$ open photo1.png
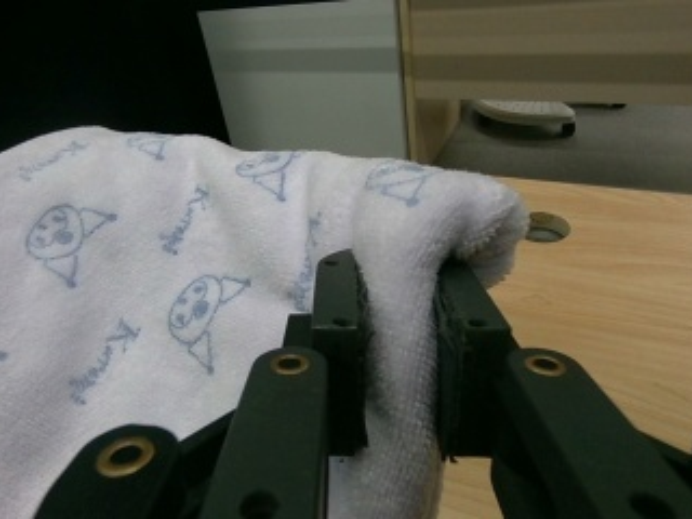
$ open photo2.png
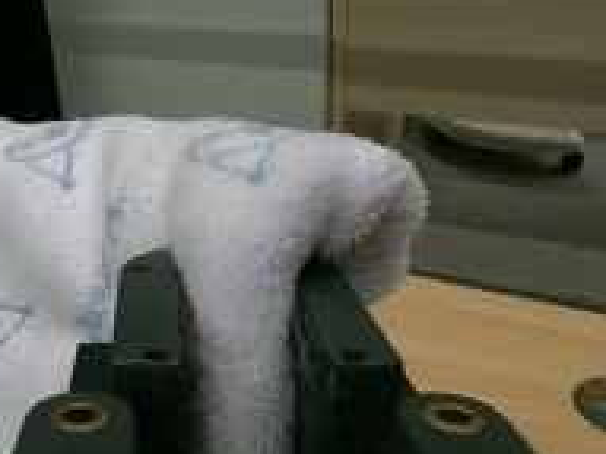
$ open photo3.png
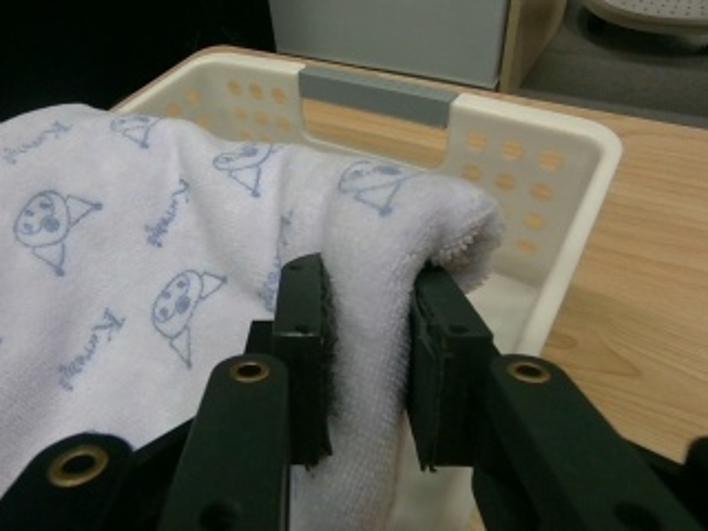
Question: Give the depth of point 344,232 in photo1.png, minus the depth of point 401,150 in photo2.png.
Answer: -1950 mm.

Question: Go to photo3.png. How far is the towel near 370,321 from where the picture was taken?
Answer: 89 mm.

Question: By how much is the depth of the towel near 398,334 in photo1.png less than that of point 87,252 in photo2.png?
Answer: 26 mm.

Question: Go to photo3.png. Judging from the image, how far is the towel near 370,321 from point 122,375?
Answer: 71 mm.

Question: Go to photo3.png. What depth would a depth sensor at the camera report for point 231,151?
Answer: 151 mm.

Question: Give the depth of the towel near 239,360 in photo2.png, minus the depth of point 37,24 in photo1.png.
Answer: -934 mm.

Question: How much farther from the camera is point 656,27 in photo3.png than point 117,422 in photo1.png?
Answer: 1323 mm.

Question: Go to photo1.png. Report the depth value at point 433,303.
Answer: 89 mm.

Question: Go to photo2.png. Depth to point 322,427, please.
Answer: 79 mm.

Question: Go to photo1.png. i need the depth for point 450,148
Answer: 1841 mm.

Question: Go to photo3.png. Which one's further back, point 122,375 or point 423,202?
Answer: Point 122,375.

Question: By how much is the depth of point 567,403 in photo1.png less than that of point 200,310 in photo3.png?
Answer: 59 mm.

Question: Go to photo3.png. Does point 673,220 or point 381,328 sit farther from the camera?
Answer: Point 673,220.

